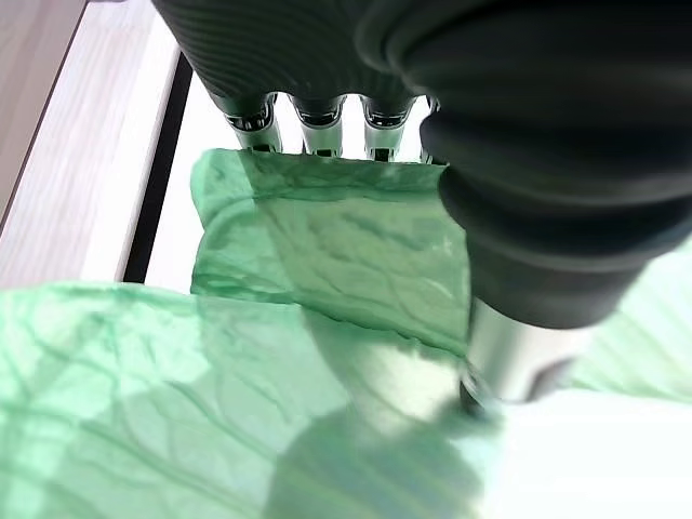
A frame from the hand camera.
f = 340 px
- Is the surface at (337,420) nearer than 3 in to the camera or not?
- no
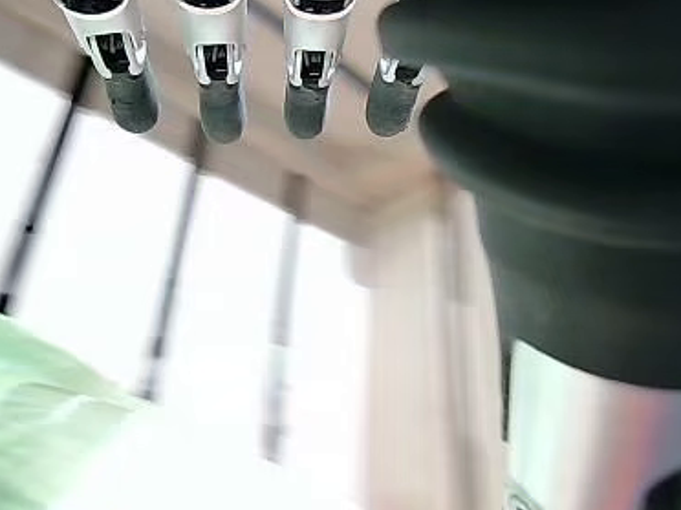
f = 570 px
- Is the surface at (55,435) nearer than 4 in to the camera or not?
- no
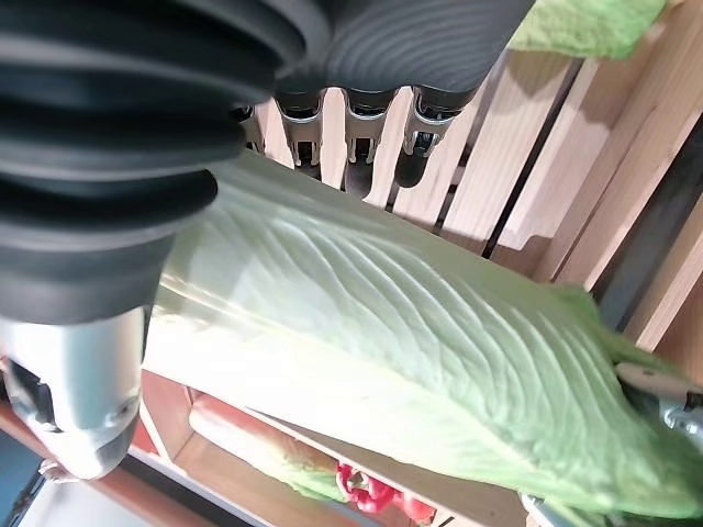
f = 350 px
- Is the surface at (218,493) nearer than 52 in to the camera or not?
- yes
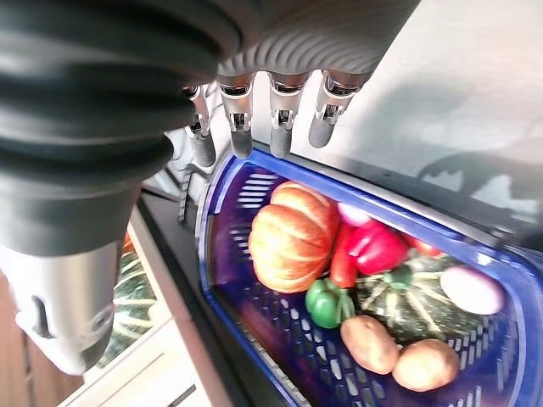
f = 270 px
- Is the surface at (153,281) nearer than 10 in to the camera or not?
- no
